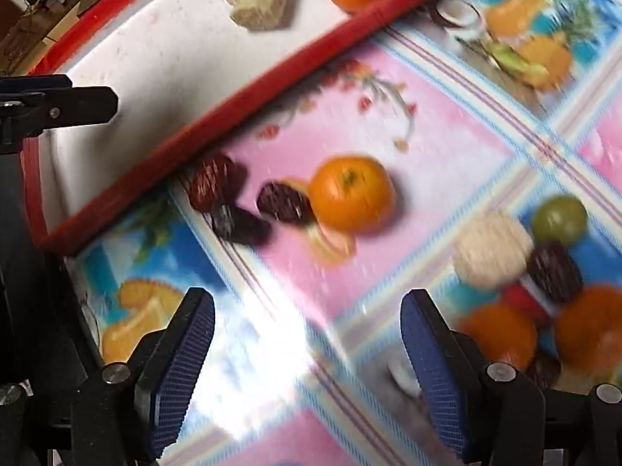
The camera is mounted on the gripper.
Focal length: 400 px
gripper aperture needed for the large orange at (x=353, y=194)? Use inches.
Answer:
approximately 1.5 inches
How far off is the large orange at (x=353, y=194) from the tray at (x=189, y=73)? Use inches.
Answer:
approximately 6.2 inches
